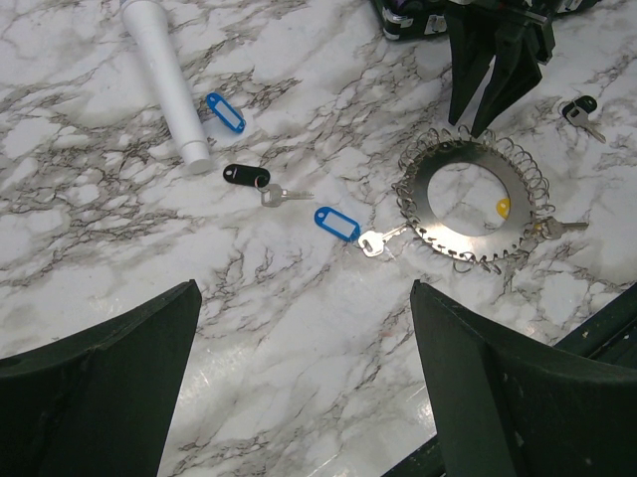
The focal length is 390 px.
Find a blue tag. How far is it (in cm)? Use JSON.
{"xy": [328, 219], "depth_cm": 38.4}
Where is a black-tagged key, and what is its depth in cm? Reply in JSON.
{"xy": [237, 174], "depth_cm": 39.4}
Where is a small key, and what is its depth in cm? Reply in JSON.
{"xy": [578, 118], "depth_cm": 44.5}
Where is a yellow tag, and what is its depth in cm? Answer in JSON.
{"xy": [503, 204], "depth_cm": 40.2}
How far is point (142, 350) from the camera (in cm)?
10.3
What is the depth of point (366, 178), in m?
0.41
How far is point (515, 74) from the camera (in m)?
0.36
